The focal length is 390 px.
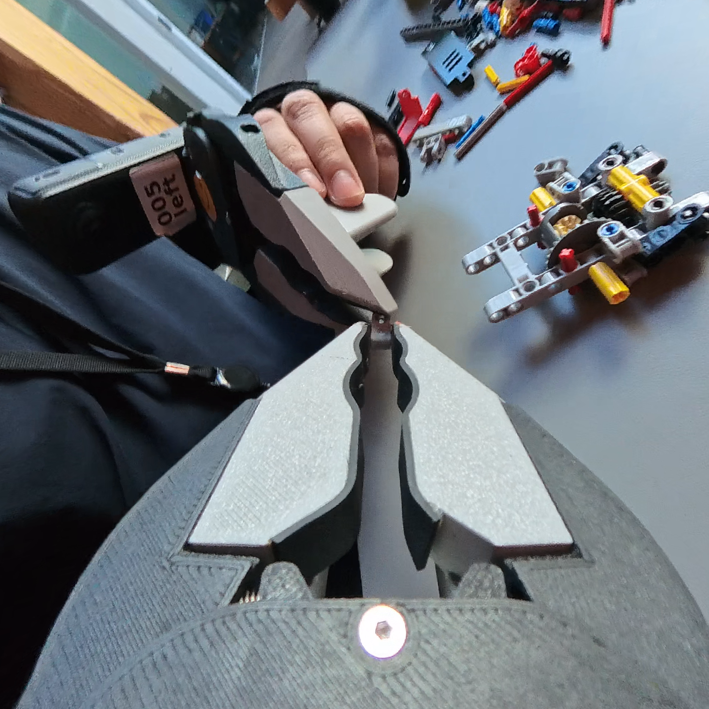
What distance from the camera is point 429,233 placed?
25.2 cm

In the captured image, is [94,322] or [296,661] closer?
[296,661]

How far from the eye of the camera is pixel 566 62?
216 mm

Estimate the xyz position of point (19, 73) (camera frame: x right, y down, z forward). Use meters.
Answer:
(-0.591, -0.499, 0.755)

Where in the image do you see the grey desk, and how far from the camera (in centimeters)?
(670,453), 11.6 centimeters

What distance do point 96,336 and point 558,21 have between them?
345 mm

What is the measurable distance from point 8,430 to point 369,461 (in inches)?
7.63

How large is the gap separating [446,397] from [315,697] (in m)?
0.066

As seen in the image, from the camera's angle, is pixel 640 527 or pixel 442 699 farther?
pixel 640 527

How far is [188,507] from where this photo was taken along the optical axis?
71mm

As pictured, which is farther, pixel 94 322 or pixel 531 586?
pixel 94 322

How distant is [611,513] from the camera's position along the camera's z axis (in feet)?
0.215

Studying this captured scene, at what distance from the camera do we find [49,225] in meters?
0.188

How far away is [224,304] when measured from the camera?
0.333 m

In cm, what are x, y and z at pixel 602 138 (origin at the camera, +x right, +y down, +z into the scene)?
(12.0, -10.3, 18.1)

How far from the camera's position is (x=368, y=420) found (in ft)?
0.739

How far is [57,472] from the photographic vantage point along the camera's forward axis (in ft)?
0.740

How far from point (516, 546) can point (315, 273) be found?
0.402 ft
